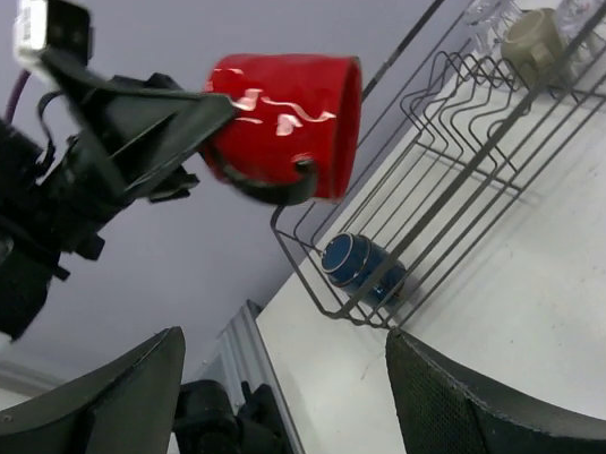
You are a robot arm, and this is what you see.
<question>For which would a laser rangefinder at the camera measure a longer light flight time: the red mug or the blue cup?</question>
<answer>The blue cup.</answer>
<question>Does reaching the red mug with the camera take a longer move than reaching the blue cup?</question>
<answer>No.</answer>
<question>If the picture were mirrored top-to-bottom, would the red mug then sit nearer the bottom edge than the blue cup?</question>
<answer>Yes.</answer>
